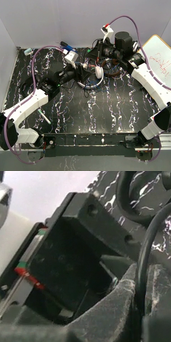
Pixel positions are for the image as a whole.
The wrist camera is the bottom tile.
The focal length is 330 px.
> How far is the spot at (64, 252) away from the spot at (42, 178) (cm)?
59.3 cm.
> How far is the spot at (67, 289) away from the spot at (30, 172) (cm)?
58.8 cm.
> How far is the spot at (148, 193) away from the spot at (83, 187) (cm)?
21.0 cm.
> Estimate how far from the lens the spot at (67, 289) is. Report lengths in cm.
20.8 cm.
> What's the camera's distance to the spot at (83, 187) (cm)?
80.6 cm.
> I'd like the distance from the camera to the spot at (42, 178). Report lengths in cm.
76.8 cm.
